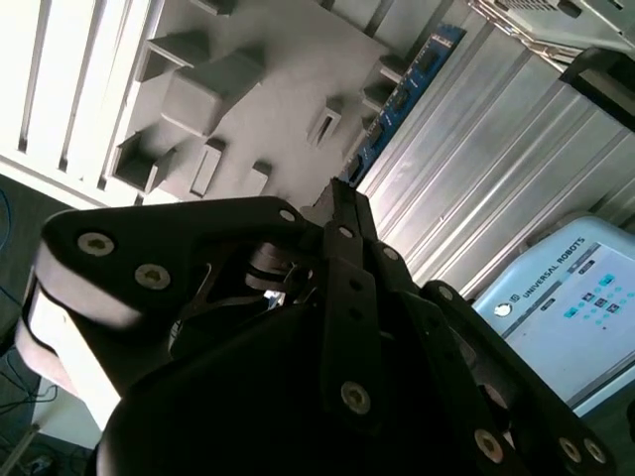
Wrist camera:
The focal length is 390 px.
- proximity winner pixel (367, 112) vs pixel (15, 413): Pixel (367, 112).
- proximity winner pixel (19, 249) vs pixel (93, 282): Pixel (93, 282).
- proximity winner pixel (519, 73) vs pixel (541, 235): Pixel (519, 73).
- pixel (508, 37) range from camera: 30.8 centimeters.
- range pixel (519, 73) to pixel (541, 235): 16.0 centimeters.
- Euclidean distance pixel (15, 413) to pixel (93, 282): 240.3 centimeters.
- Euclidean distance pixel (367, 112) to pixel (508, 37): 12.3 centimeters.
